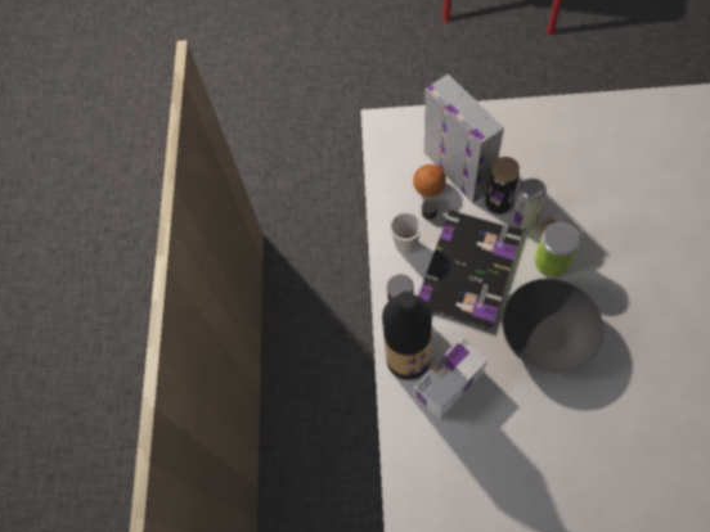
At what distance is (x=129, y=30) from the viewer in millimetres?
2702

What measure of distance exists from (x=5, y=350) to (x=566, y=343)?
1.660m

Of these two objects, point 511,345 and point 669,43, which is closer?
point 511,345

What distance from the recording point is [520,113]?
1.672 m

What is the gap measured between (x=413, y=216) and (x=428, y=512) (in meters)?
0.580

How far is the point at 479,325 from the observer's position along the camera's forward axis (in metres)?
1.439

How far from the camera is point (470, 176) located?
1502mm

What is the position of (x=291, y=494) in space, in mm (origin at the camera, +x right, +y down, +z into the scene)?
(-171, 613, 1921)

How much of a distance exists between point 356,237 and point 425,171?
72.7 cm

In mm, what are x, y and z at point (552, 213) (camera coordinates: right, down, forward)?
(433, -114, 1551)

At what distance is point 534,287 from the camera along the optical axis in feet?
4.707

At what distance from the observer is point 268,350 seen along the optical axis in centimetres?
210.2

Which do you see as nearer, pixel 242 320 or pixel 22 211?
pixel 242 320

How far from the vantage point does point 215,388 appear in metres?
1.551

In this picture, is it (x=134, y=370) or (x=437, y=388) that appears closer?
(x=437, y=388)

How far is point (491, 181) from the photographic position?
4.796 feet

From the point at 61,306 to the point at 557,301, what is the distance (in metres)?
1.533
